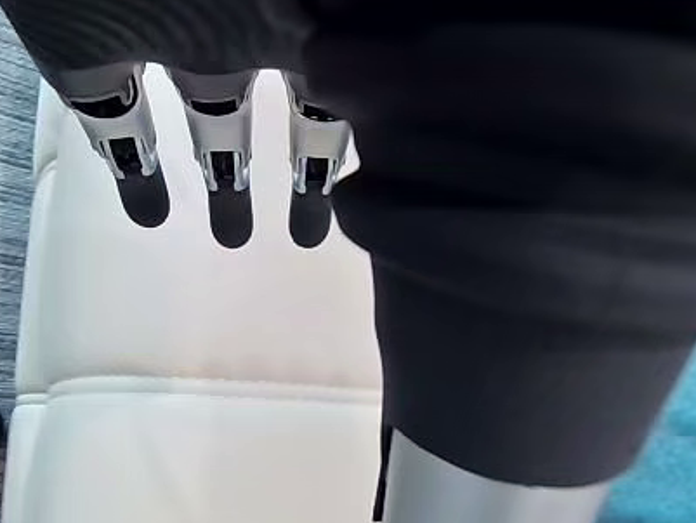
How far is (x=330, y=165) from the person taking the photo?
0.162 metres

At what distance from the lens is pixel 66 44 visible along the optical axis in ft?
0.281

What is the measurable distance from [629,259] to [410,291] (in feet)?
0.074

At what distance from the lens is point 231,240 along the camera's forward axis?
18.9 cm

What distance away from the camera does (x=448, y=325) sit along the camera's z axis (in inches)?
2.33

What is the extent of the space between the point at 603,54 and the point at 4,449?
2.124ft

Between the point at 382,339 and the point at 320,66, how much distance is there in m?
0.035

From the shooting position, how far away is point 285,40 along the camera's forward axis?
7.2 cm

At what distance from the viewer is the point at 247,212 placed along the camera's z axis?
0.185m

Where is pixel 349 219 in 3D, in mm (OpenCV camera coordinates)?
(0, -5, 66)

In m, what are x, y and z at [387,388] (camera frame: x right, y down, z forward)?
(0.006, 0.018, 0.071)

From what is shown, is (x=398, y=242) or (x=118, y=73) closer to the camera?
(x=398, y=242)

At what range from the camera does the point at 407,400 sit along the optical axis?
0.067 metres

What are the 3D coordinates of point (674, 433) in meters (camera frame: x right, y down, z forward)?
(0.196, 0.104, 0.313)

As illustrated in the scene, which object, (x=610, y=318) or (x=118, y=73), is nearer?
(x=610, y=318)

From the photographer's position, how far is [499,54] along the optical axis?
0.051 metres

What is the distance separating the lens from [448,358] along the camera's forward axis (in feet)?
0.198
